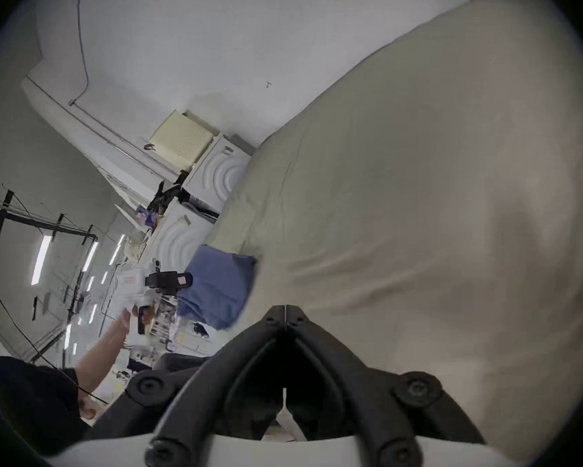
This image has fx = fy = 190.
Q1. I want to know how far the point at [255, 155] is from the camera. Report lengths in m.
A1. 1.369 metres.

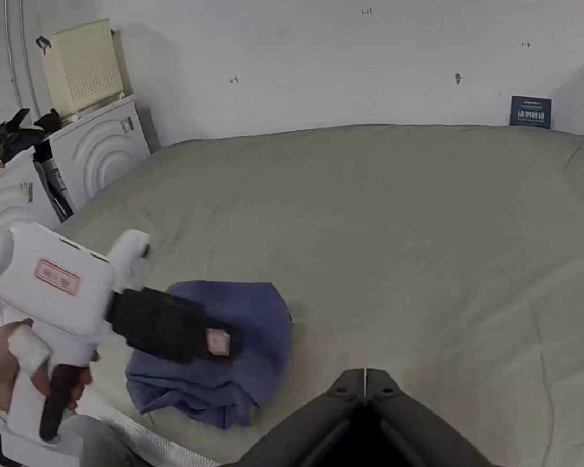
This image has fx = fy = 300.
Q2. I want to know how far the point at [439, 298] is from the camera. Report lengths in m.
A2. 0.353 metres.

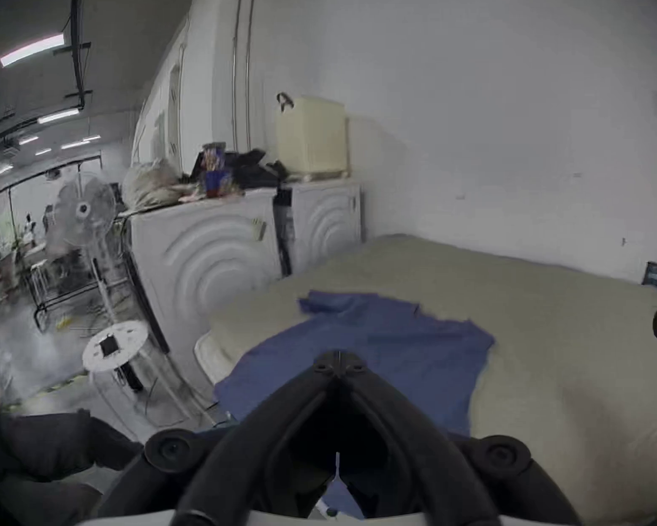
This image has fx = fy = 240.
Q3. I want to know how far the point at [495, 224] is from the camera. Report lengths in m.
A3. 1.056 metres.

